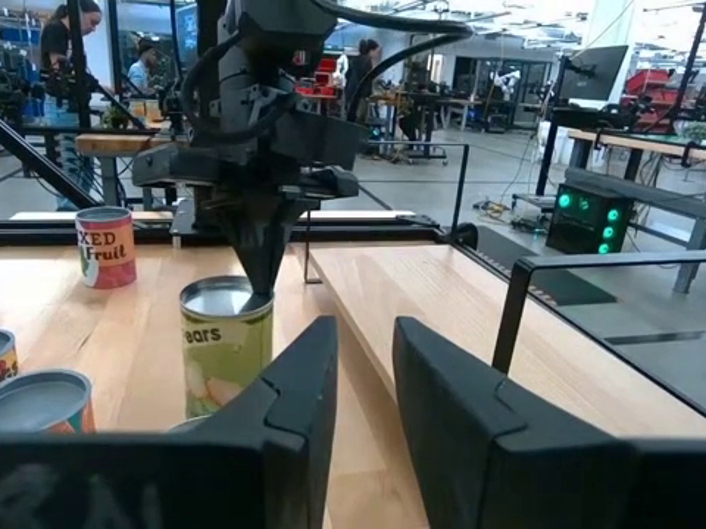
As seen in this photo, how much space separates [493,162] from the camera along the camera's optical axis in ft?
15.39

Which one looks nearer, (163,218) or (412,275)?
(412,275)

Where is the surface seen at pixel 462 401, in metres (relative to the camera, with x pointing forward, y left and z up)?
(0.070, -0.016, -0.020)

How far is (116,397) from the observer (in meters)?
0.36

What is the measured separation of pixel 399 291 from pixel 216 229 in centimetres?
35.6

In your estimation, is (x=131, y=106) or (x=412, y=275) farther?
(x=131, y=106)

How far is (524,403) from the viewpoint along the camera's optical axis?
6.8cm

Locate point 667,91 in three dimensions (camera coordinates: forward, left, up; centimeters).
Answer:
(367.0, -233.1, 128.7)

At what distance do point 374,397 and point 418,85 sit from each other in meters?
4.63

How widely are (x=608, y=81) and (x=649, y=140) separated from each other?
3.058 feet

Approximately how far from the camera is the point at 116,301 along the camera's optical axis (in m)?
0.52

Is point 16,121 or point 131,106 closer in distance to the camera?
point 16,121

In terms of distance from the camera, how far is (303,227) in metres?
0.81

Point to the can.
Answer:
[225,346]

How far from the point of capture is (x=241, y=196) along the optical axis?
33.6 centimetres

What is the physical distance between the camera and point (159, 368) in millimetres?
409

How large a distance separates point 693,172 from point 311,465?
4123 mm

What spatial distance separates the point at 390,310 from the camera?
0.45 meters
